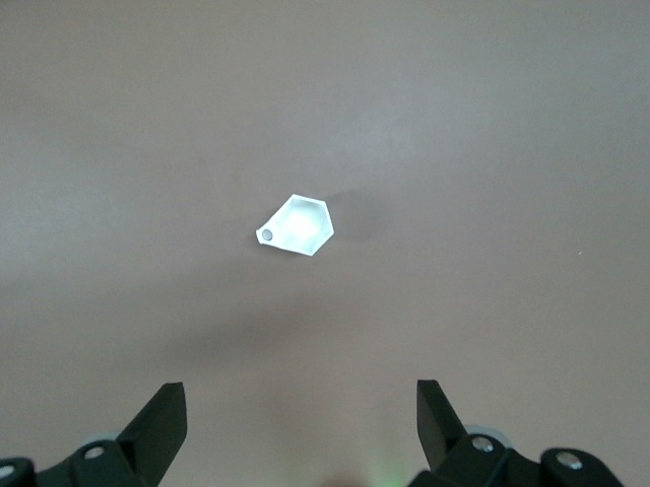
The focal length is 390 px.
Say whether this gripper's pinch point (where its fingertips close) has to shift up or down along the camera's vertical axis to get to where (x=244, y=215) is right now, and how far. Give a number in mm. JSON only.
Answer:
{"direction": "up", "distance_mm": 107}

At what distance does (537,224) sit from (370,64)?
0.364m

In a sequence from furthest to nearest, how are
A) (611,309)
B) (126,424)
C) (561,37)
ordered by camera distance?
(126,424), (611,309), (561,37)

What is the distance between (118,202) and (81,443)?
1.471 feet

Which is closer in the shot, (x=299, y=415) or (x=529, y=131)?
(x=529, y=131)

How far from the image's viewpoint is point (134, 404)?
2.264 ft

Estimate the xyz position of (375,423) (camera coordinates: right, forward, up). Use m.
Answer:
(0.084, 0.687, -0.314)

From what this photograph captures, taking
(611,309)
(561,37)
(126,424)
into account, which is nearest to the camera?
(561,37)

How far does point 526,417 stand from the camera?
2.228 feet

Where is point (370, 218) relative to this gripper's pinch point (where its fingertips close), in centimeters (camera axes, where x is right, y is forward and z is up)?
(7.9, 46.6, 10.2)

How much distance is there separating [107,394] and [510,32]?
88.6 cm

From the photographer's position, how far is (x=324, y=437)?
2.276 ft

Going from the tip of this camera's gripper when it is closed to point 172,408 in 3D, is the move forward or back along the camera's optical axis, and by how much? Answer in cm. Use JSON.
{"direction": "back", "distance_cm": 2.7}

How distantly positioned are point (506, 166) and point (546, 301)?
9.22 inches

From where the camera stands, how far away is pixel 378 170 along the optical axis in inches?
24.30

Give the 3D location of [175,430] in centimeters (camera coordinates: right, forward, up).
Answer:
(-5.4, 13.9, -6.6)

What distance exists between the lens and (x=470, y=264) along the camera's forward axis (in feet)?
2.092

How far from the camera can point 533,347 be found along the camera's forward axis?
0.658 m

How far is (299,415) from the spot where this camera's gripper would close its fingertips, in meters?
0.577

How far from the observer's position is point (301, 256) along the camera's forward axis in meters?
0.644

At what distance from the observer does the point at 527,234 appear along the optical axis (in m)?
0.628

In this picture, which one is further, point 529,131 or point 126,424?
point 126,424

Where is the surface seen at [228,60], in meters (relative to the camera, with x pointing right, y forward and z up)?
(-0.151, 0.594, 0.281)

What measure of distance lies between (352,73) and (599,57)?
1.210 ft

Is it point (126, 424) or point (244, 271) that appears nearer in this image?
point (244, 271)

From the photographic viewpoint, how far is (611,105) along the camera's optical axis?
1.940 ft

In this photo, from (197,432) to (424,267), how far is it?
495 millimetres
